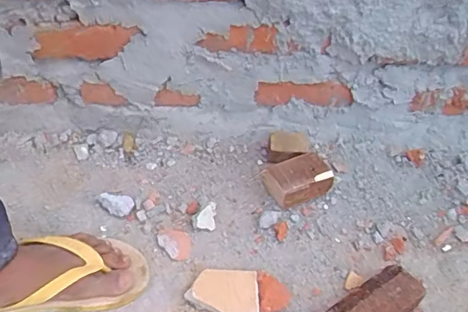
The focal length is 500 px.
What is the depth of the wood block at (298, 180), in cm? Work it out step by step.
Endpoints: (267, 191), (332, 169)
Actual size ≈ 9.9 cm
Apparent size = √((332 − 267)² + (191 − 169)²) = 69 px
Depth = focal length × actual size ÷ apparent size = 500 × 9.9 ÷ 69 = 71.7 cm
